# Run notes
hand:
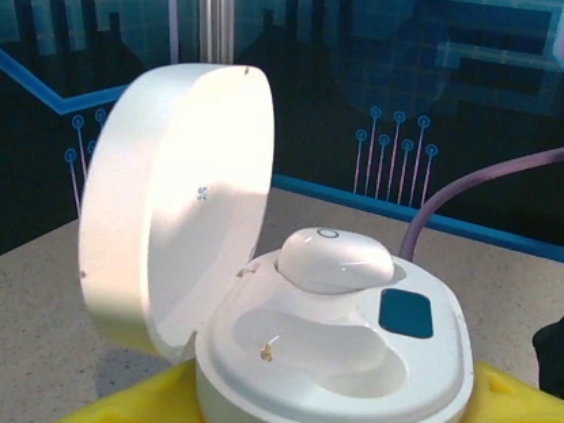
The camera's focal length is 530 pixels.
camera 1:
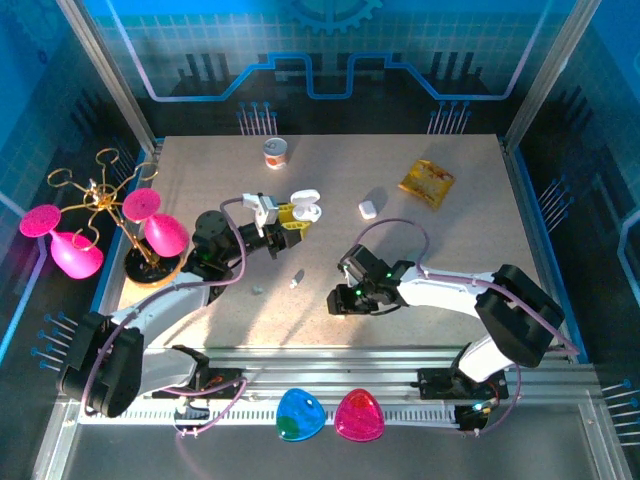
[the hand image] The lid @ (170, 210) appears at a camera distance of 7.7 centimetres.
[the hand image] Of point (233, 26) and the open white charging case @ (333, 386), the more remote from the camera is point (233, 26).
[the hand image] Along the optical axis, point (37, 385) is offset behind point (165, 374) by 36.8 centimetres.
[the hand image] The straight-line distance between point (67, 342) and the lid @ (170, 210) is 47.2 centimetres.
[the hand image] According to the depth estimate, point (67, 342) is 49.8 centimetres from the camera.
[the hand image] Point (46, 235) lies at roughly 67.0 centimetres from the camera.
